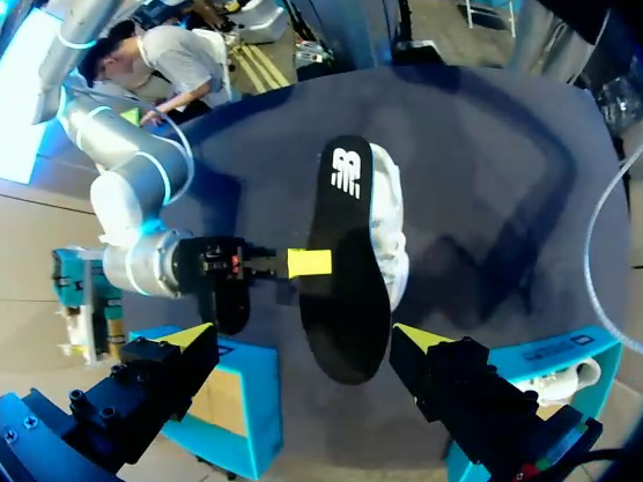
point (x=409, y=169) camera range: 0.44 m
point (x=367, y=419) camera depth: 0.41 m
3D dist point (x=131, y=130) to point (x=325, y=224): 0.35 m
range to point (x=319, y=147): 0.50 m
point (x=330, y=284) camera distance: 0.23 m
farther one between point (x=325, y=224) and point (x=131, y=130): point (x=131, y=130)
